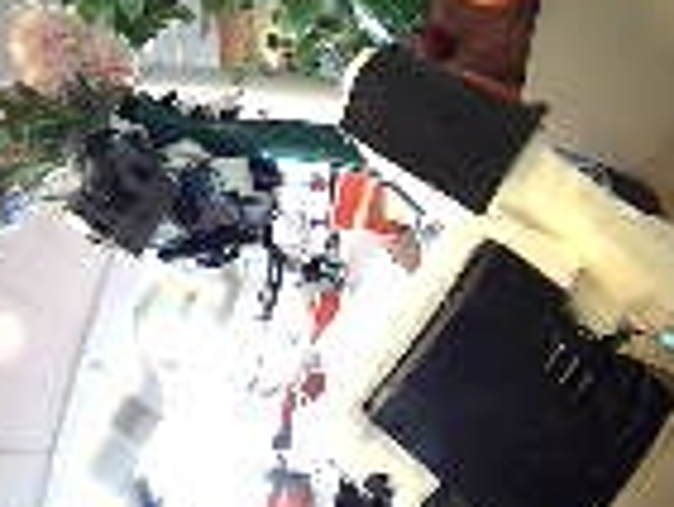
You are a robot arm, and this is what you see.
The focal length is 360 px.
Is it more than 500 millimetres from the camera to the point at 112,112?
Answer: no
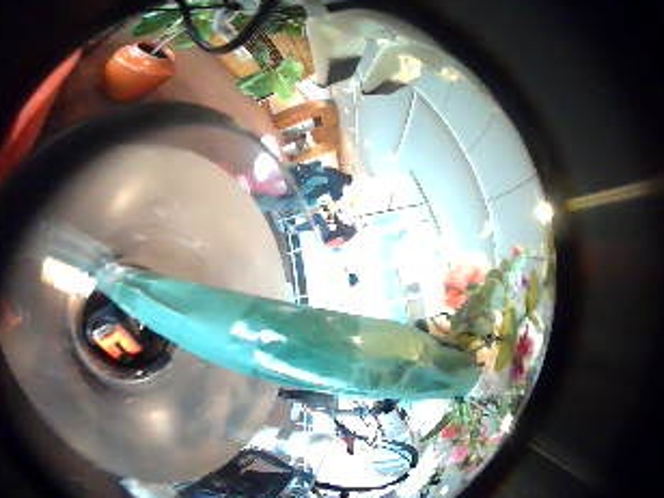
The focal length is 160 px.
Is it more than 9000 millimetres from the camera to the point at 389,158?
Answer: no
